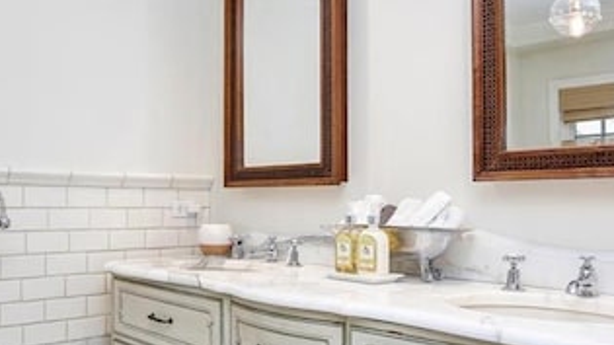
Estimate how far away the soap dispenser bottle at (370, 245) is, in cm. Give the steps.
Edge pixels: (373, 214), (371, 276)
Physical size ≈ 18.0 cm
Apparent size = √((373 - 371)² + (276 - 214)²) = 62 px
Focal length ≈ 610 px
Distance from the camera = focal length · physical size / apparent size = 610 · 18.0 / 62 = 177.1 cm
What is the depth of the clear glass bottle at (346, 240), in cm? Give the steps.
Edge pixels: (347, 215), (344, 273)
Physical size ≈ 17.7 cm
Apparent size = √((347 - 344)² + (273 - 215)²) = 58 px
Distance from the camera = focal length · physical size / apparent size = 610 · 17.7 / 58 = 186.2 cm
